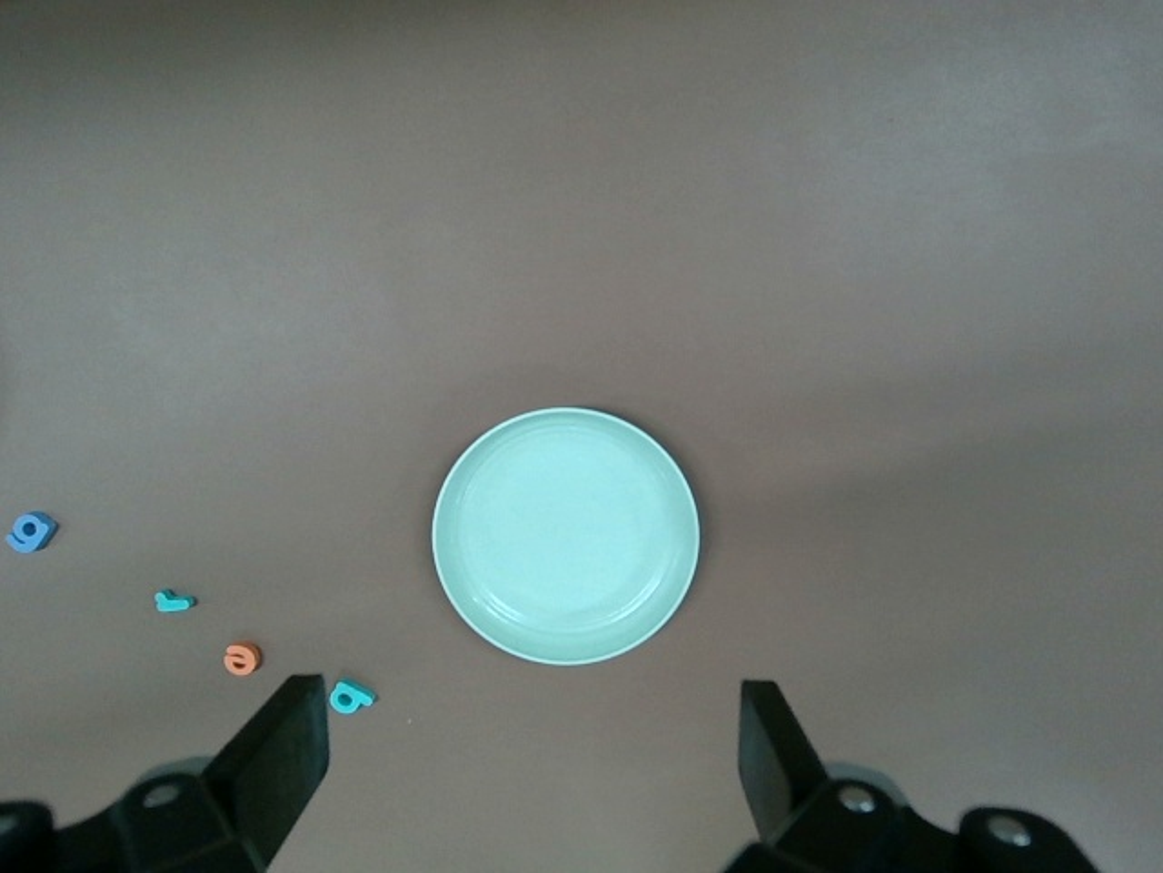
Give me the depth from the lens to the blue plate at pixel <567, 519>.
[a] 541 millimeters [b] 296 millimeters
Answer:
[a] 541 millimeters
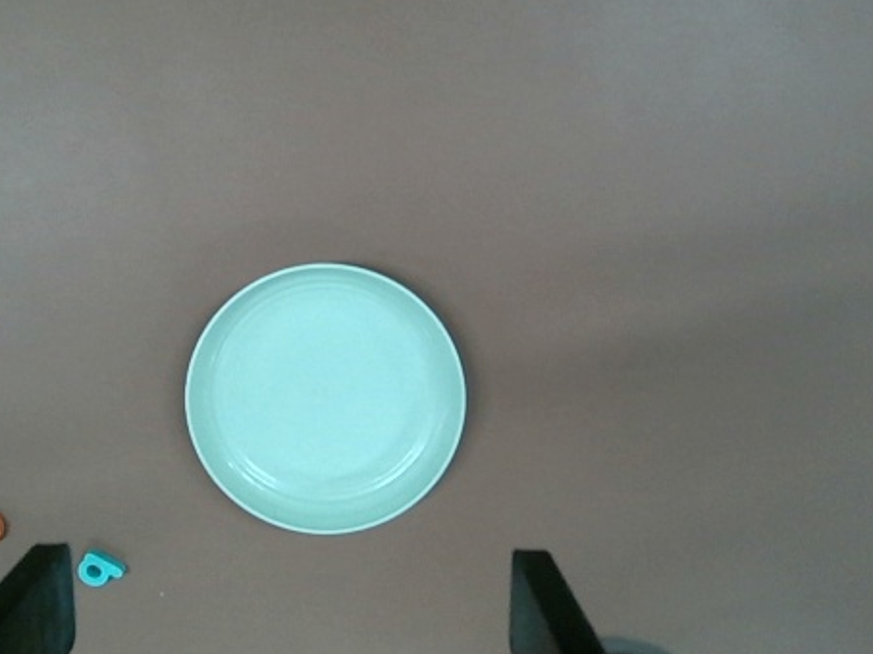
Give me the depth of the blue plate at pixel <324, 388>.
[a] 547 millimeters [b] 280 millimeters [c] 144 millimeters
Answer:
[a] 547 millimeters
